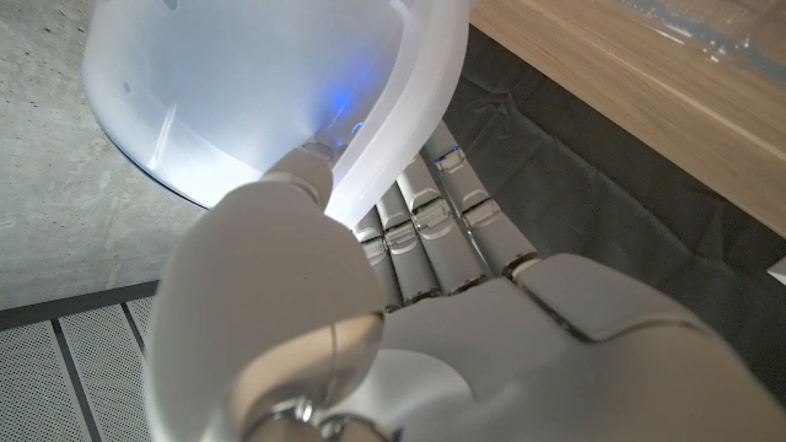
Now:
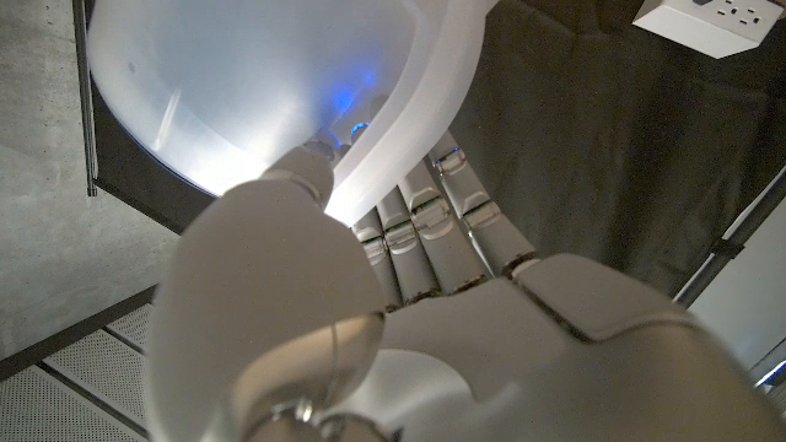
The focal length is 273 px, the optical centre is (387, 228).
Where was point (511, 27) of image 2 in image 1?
[619, 221]
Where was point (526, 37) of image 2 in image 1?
[633, 236]
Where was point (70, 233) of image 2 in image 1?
[183, 213]
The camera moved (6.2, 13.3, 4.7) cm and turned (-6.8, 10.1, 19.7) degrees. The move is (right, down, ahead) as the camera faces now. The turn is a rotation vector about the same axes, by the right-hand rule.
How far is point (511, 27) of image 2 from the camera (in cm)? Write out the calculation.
Match in image 1: (619, 221)
Lens distortion: small, but non-square pixels can throw off triangulation
Depth ≈ 47.8 cm
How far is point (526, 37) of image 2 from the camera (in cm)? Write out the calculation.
Match in image 1: (633, 236)
Lens distortion: small, but non-square pixels can throw off triangulation
Depth ≈ 47.8 cm
